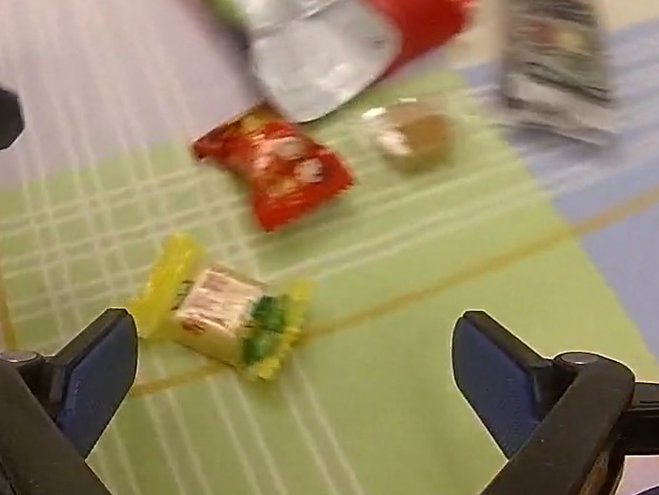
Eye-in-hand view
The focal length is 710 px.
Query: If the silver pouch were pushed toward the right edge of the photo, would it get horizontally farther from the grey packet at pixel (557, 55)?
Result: no
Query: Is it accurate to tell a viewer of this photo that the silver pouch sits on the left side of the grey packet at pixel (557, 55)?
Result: yes
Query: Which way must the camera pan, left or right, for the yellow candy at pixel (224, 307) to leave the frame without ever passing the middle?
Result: right
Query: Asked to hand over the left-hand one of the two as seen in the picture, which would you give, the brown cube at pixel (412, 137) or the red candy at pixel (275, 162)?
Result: the red candy
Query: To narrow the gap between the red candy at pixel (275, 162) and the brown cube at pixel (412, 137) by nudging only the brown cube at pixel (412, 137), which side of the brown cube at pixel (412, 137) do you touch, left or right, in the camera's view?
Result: right
